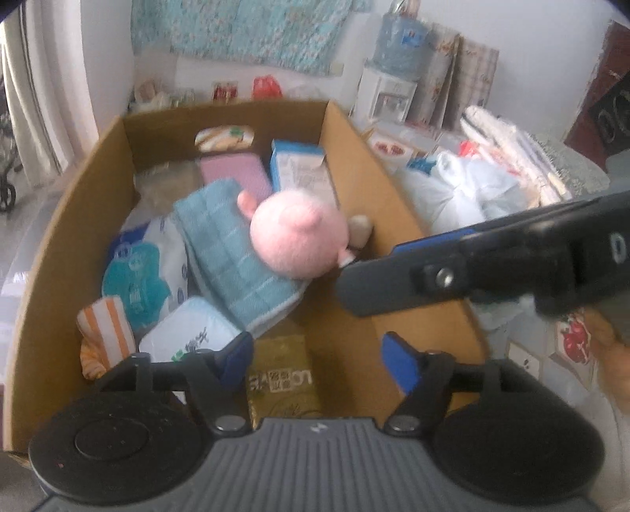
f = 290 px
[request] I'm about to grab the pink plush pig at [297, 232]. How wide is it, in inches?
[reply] Approx. 3.0 in.
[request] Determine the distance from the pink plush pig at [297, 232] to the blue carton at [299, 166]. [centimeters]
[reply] Approx. 16.2 cm.
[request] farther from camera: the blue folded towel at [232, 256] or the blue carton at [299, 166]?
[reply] The blue carton.
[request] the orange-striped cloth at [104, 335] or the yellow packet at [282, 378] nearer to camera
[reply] The orange-striped cloth.
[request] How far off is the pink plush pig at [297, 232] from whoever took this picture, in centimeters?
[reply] Approx. 20.8 cm.
